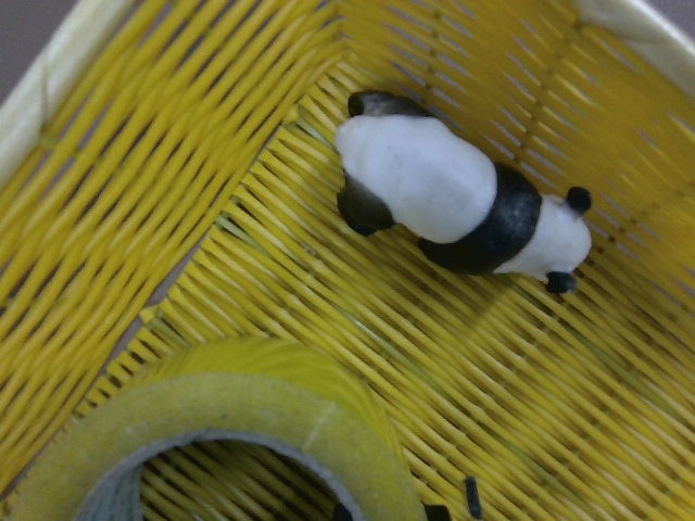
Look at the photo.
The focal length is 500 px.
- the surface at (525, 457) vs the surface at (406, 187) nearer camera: The surface at (406, 187)
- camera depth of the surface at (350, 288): 7 inches
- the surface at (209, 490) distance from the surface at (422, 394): 3 inches
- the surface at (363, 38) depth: 6 inches
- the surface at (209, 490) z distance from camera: 7 inches
